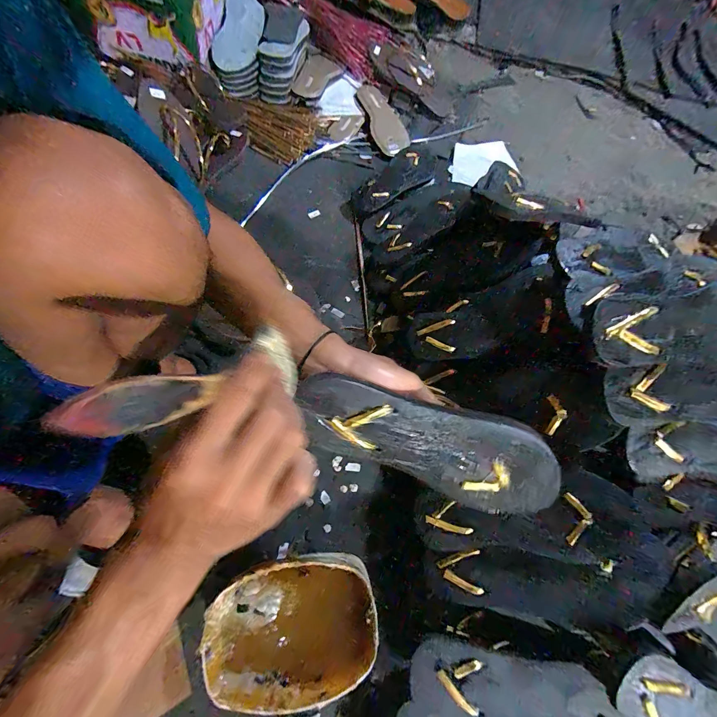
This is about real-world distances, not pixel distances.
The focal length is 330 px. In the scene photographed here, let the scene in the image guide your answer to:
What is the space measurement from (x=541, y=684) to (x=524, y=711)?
3.1cm

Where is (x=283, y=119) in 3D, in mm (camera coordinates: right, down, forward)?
(-169, -534, 736)

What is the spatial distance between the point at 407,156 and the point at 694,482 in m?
0.748

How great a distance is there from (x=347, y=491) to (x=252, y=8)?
105.6 cm

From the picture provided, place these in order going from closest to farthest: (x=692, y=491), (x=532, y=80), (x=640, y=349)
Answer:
(x=640, y=349)
(x=692, y=491)
(x=532, y=80)

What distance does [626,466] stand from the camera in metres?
0.340

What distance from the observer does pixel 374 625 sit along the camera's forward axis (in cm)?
38.6

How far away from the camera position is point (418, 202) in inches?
26.09

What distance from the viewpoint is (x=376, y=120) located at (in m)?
0.794

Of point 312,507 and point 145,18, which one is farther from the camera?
point 145,18

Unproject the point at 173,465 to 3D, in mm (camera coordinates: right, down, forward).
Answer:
(-95, 55, 169)

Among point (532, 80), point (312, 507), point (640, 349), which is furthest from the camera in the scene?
point (532, 80)

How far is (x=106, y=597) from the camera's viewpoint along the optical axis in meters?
0.189

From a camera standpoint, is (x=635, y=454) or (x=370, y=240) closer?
(x=635, y=454)

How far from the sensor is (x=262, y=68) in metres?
0.725

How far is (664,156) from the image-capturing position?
2.846 ft

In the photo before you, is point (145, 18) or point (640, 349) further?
point (145, 18)

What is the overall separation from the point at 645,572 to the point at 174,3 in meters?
1.164

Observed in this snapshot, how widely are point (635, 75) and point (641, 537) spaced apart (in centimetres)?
123.4

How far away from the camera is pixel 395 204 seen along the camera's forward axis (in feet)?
2.175

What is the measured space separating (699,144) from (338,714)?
4.996 ft

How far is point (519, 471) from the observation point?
0.277 metres

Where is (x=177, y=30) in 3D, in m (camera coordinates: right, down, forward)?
(-0.369, -0.667, 0.670)
